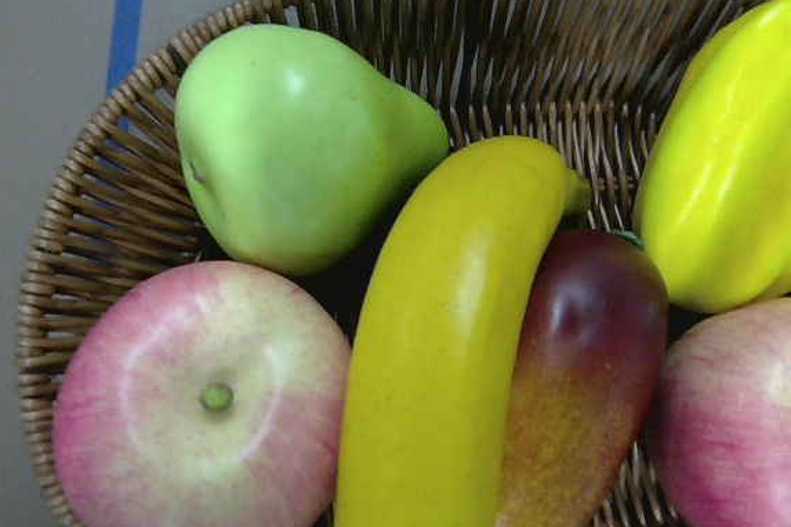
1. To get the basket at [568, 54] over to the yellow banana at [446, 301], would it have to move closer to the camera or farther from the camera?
Closer.
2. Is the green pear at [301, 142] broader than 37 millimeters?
Yes.
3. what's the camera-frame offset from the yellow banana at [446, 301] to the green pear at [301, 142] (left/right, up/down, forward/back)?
Left by 35 millimeters, then up by 40 millimeters, then forward by 11 millimeters.
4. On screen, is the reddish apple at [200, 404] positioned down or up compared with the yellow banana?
Down.
